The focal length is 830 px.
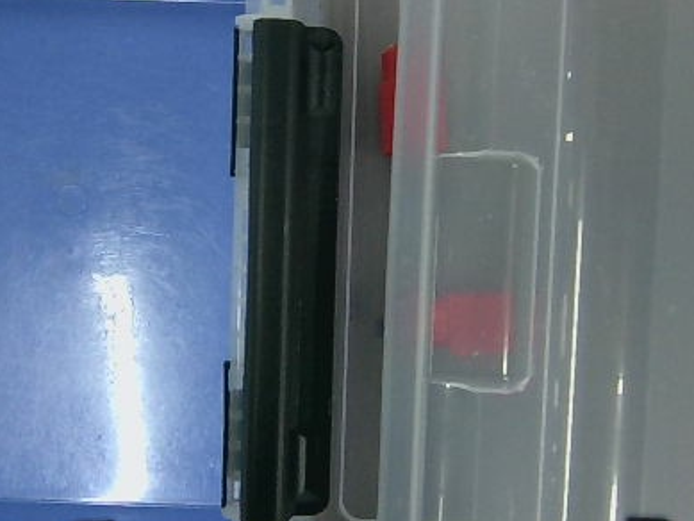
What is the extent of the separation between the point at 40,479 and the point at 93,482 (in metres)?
0.030

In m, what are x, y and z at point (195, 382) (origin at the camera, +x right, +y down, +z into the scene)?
(-0.085, 0.068, 0.462)

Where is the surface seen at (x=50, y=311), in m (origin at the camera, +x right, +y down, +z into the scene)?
(-0.165, 0.028, 0.456)

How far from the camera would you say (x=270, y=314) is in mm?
292

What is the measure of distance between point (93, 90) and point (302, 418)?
245 mm

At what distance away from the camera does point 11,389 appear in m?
0.458

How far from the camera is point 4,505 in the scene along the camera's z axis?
46.1 cm

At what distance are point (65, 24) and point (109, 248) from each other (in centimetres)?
12.7

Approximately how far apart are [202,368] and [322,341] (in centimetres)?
17.9

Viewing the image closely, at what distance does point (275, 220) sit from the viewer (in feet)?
0.951

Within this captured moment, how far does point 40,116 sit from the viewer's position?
1.469 feet

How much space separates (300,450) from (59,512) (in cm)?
22.6

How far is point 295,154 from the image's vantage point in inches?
11.41

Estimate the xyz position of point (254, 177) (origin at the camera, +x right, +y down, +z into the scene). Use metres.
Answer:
(-0.033, -0.029, 0.290)

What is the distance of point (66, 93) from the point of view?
44.8 centimetres

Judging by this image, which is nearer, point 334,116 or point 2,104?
point 334,116

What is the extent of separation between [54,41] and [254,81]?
21.2 centimetres

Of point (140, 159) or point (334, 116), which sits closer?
point (334, 116)

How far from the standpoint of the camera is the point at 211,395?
463mm

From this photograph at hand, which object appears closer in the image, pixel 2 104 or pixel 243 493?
pixel 243 493

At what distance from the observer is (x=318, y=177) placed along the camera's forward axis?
0.970 ft
